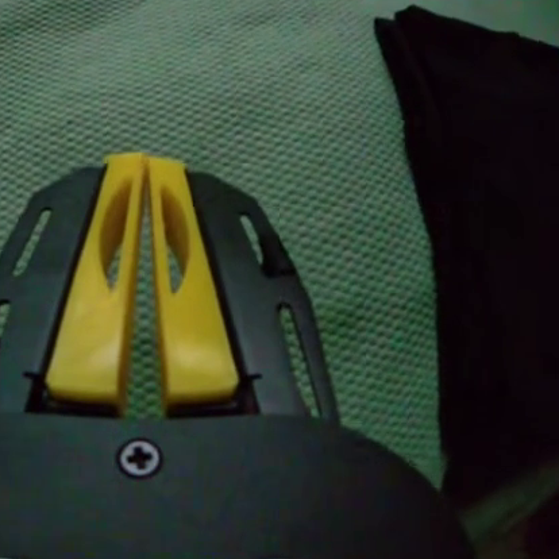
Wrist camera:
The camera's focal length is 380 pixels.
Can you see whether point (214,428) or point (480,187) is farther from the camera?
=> point (480,187)
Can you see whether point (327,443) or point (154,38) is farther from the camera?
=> point (154,38)
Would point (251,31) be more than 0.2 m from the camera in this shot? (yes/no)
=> yes
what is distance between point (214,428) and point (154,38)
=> 0.319 m
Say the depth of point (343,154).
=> 0.282 m
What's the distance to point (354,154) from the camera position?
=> 0.284 m
